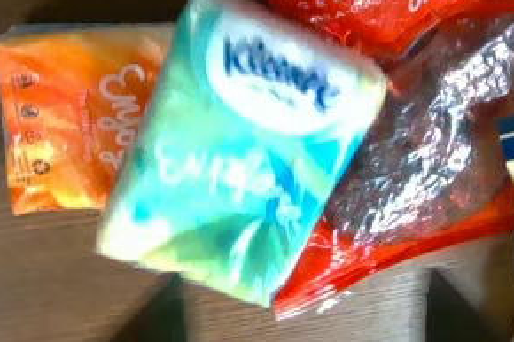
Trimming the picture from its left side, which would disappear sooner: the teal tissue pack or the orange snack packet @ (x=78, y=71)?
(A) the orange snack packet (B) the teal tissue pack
A
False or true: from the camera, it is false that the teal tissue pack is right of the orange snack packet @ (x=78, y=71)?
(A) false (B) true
A
